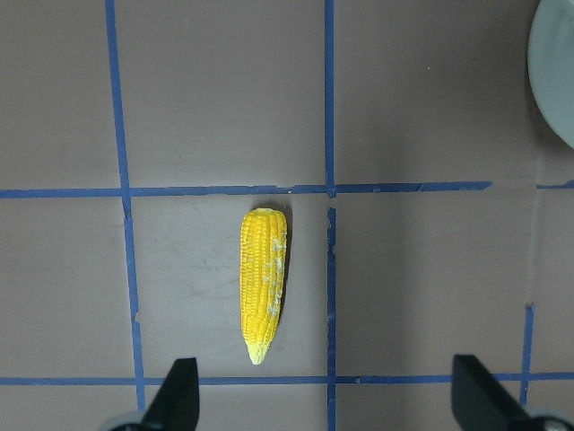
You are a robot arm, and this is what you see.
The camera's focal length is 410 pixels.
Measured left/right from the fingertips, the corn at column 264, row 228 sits four centimetres to the left.
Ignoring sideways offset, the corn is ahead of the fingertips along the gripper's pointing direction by twenty-nine centimetres.
